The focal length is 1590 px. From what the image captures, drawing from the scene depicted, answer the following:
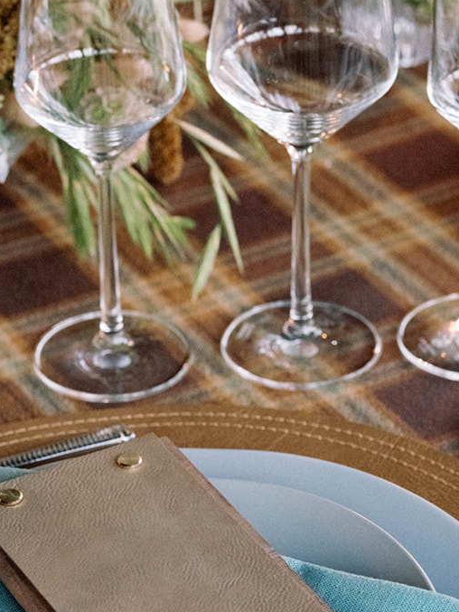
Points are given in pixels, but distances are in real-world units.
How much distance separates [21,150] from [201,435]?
359 mm

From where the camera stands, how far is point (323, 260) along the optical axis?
3.91 feet

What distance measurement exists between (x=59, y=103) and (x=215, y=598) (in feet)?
1.29

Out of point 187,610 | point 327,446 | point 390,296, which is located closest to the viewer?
point 187,610

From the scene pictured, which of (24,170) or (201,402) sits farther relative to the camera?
(24,170)

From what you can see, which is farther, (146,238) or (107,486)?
(146,238)

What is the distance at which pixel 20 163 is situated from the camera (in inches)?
52.3

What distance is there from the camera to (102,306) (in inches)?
42.8

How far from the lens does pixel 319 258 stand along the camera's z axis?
1196mm

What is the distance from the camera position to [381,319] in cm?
112

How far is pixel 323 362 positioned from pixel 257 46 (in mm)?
211

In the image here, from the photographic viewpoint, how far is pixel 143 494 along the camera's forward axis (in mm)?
802

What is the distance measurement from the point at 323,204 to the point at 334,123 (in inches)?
9.2

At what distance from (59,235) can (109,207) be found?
0.61 feet

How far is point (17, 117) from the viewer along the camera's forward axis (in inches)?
47.3

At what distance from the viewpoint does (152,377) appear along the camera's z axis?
1062 mm

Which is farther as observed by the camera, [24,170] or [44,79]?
[24,170]

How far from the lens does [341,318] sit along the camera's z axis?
3.68ft

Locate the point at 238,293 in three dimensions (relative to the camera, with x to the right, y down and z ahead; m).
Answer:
(0.01, -0.01, 1.16)

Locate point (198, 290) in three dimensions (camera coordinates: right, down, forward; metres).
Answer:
(-0.02, -0.01, 1.15)

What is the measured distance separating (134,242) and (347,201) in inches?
6.8

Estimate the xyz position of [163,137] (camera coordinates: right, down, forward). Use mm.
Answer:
(-51, -128, 1232)

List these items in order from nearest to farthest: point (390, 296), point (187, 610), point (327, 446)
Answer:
point (187, 610) → point (327, 446) → point (390, 296)
